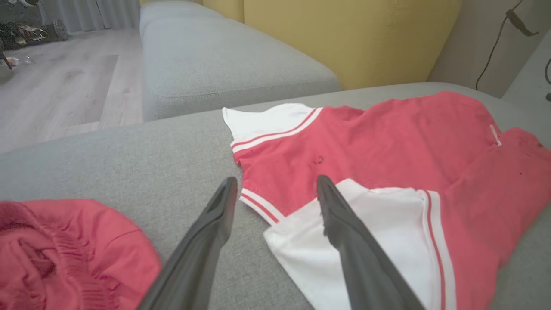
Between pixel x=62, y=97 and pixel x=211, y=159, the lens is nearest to pixel x=211, y=159.
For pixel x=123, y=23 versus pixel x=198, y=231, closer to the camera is pixel x=198, y=231.
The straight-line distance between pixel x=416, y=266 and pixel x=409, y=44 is 67.5 cm.
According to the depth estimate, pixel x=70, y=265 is 12.7 cm from the camera.
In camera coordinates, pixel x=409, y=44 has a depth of 58.6 cm.
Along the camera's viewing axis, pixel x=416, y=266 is 13.8 cm out.
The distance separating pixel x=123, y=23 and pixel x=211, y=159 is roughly 356.1 cm.
